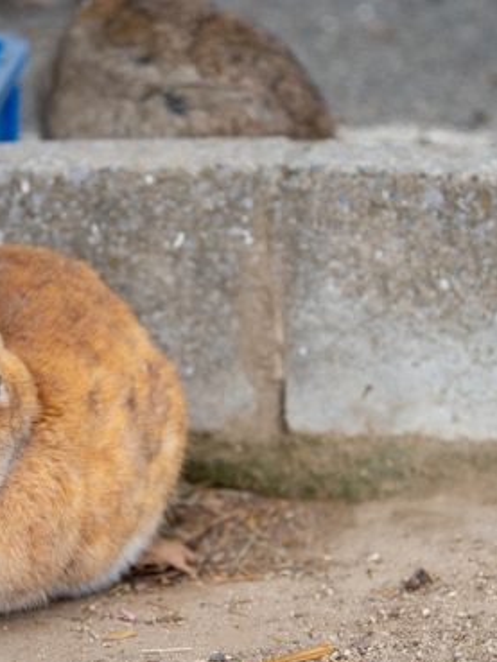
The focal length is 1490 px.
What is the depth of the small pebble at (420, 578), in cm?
378.3
